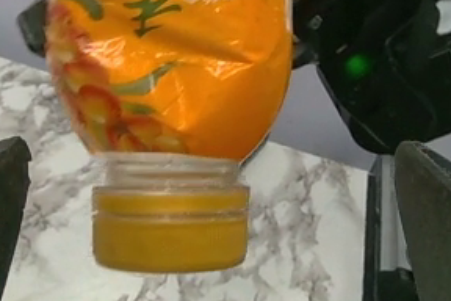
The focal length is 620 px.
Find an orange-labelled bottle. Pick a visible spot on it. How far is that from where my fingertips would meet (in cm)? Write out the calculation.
Where the fingertips would meet: at (210, 156), depth ≈ 14.9 cm
Orange-labelled bottle: at (168, 30), depth ≈ 14.2 cm
Forward = object depth − fingertip depth = 14.2 − 14.9 = -0.7 cm
Right of the fingertips ≈ -0.9 cm
Down from the fingertips ≈ -3.0 cm
Straight-line distance = √(forward² + right² + down²) = √((-0.7)² + (-0.9)² + (-3.0)²) = 3.2 cm
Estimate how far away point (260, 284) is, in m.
0.573
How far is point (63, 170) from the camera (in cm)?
64.6
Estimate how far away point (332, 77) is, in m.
0.328
